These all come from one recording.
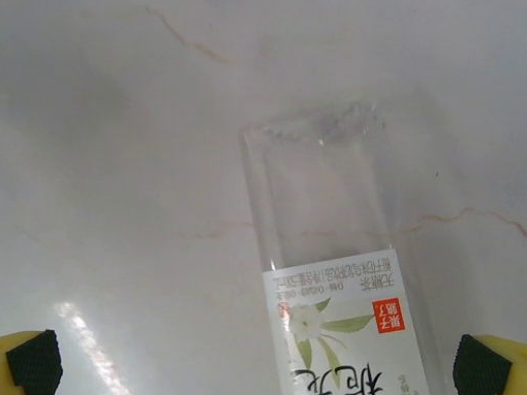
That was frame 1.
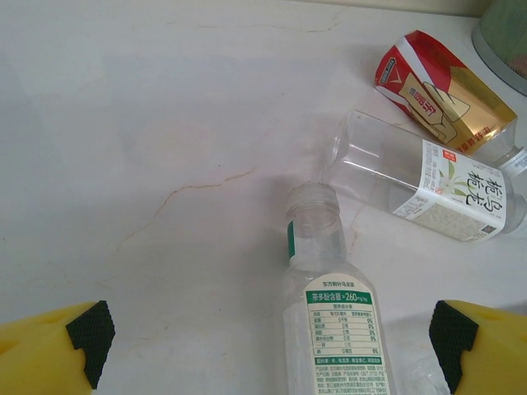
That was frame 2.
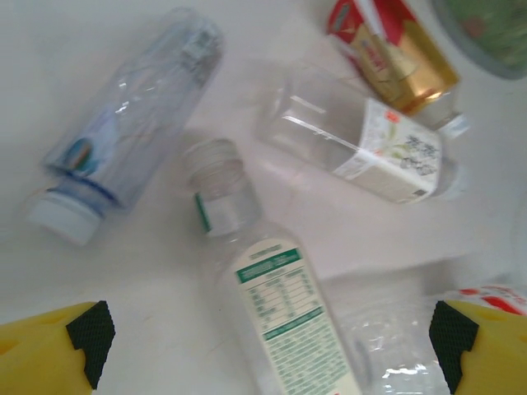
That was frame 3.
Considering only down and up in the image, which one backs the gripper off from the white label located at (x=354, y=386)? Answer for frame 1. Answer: up
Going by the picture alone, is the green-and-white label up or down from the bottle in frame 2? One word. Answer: down
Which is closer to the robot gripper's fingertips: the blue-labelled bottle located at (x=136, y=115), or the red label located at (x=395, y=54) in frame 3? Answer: blue-labelled bottle
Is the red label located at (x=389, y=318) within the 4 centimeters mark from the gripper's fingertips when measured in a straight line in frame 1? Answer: No.
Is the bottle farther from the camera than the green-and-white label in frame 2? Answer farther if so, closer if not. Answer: farther
